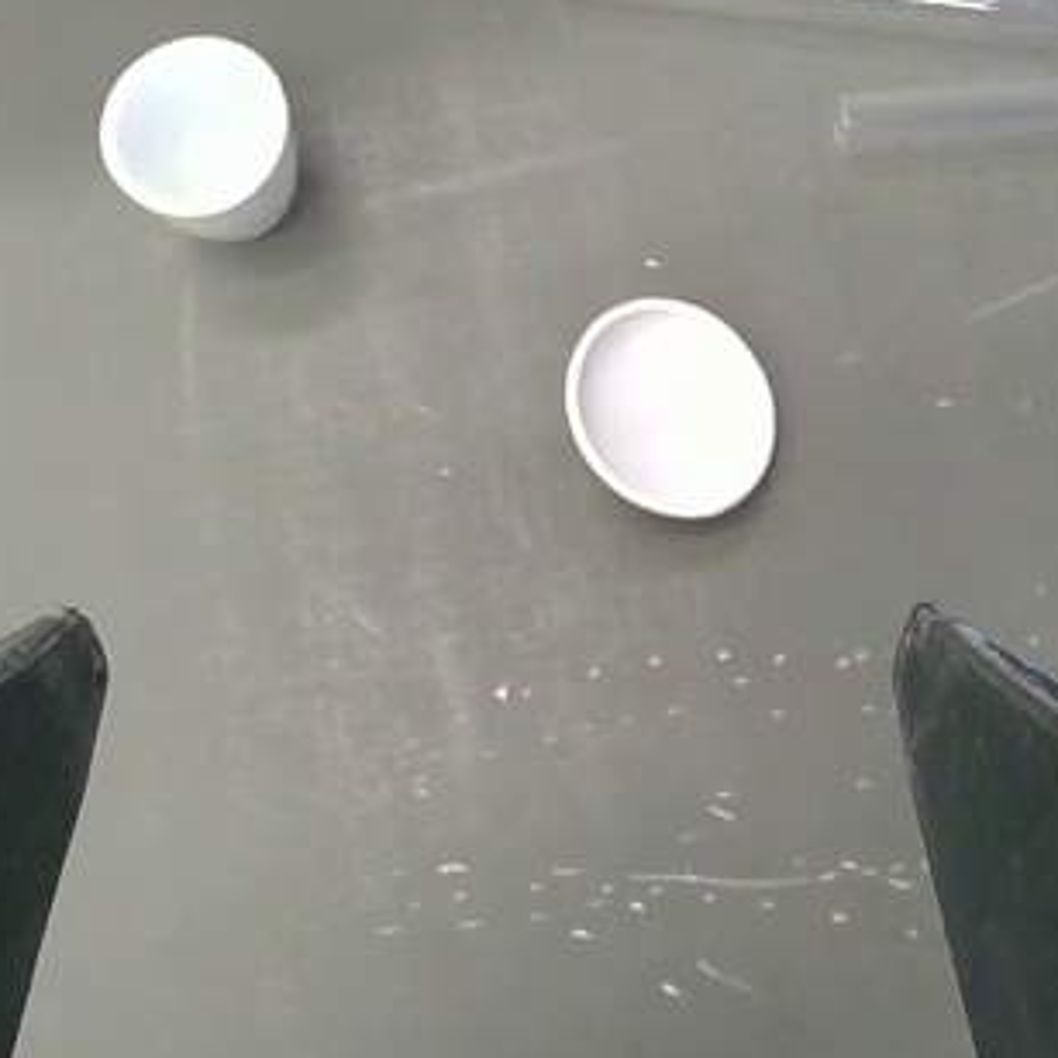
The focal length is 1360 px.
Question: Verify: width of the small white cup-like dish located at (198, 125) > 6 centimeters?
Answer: no

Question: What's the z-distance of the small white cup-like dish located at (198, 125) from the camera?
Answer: 0.328 meters

